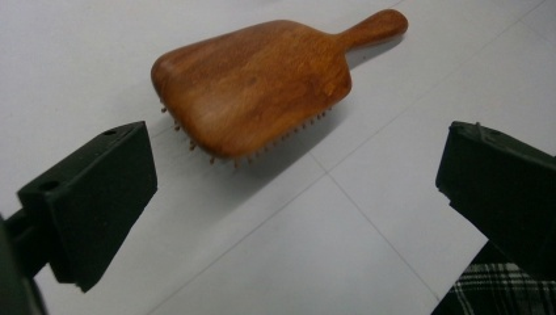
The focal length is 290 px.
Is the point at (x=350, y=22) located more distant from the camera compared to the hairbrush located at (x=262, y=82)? Yes.
